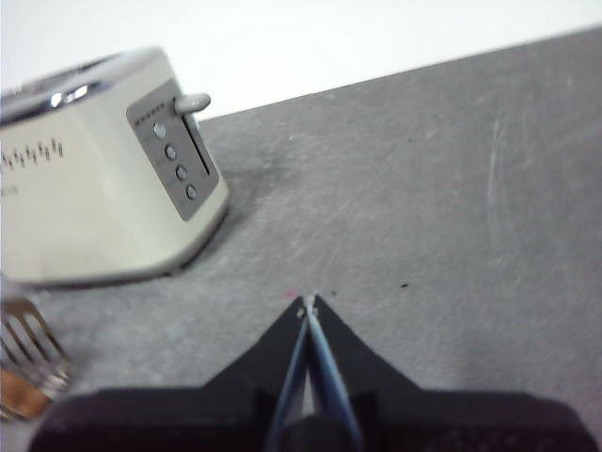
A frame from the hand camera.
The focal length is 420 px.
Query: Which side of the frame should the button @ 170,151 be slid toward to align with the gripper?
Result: right
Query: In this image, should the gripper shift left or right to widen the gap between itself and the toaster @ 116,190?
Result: right
